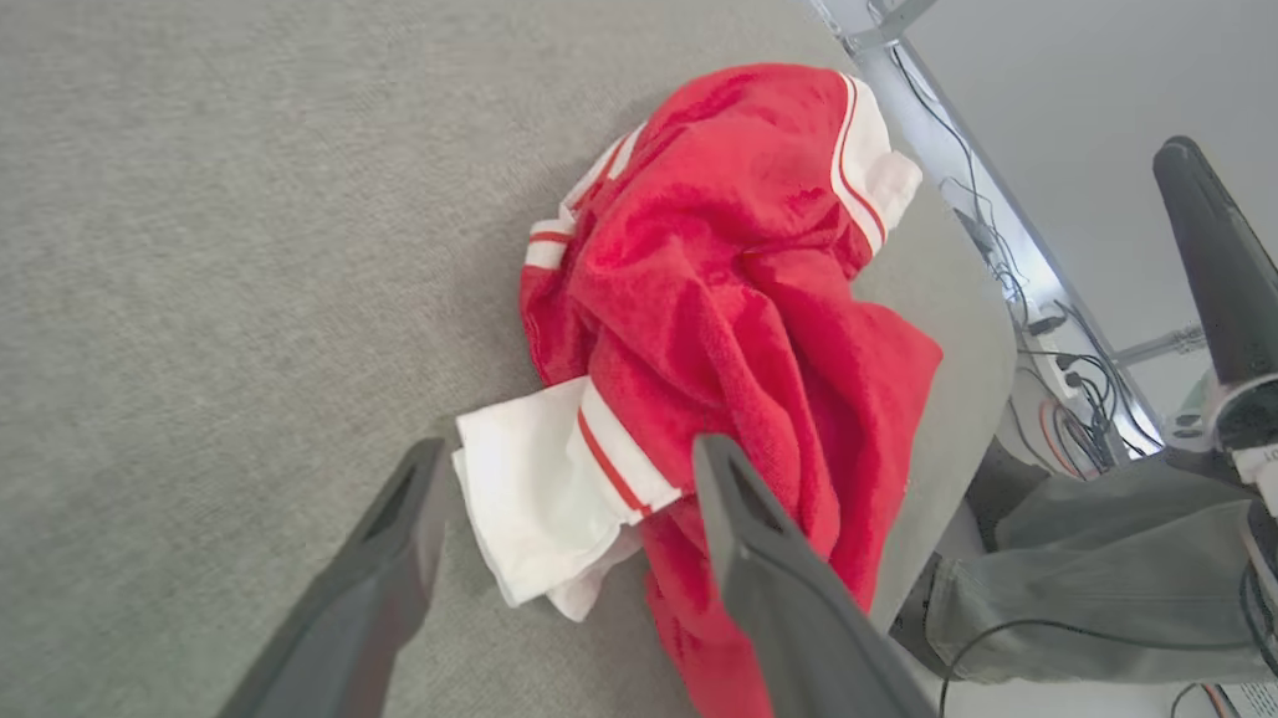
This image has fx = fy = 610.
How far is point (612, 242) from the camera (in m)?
0.19
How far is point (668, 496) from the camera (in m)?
0.18
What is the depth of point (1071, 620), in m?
0.61
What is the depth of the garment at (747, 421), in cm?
20.7
